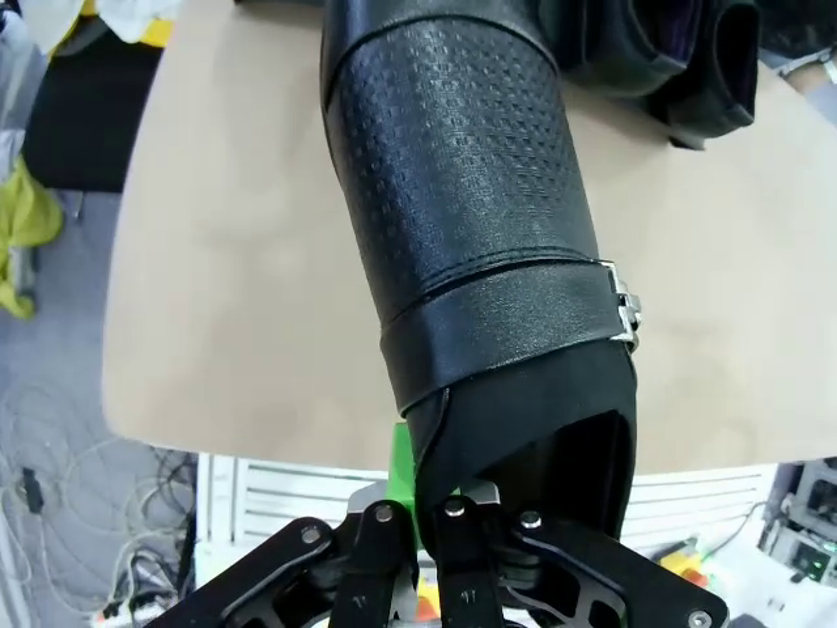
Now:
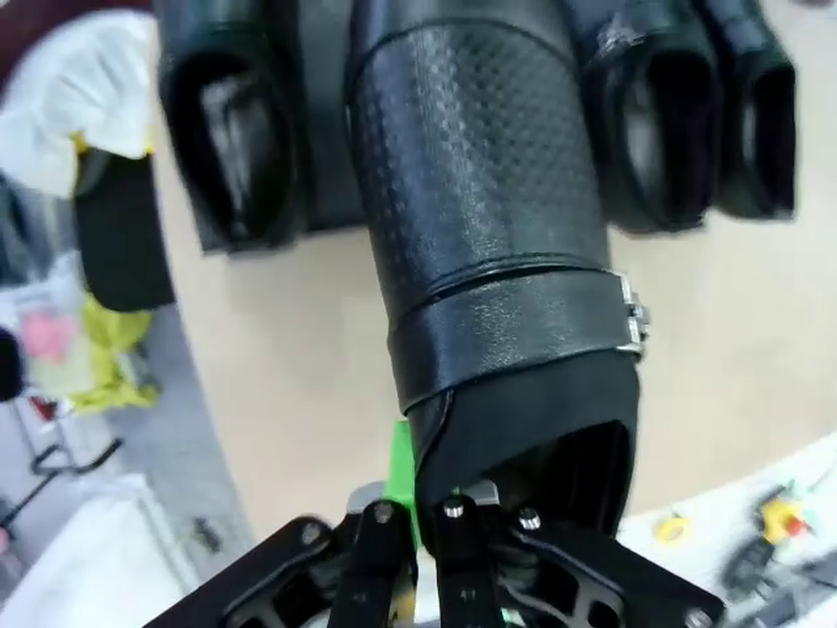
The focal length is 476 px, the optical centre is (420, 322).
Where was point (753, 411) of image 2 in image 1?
[686, 393]
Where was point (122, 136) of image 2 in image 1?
[127, 16]
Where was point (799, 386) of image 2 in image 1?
[730, 387]
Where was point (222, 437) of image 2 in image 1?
[124, 206]
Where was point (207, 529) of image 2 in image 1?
[35, 484]
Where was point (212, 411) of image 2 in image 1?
[129, 171]
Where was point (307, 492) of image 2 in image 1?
[188, 307]
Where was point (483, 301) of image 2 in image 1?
moved
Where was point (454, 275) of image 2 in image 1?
moved
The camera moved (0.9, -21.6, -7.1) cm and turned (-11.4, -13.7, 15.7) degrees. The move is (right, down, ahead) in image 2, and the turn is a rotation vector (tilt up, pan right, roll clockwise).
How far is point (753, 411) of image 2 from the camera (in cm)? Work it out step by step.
Match in image 1: (686, 393)
Lens distortion: too large to triangulate
Depth ≈ 47.3 cm
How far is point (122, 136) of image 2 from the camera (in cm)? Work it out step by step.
Match in image 1: (127, 16)
Lens distortion: too large to triangulate
Depth ≈ 74.1 cm
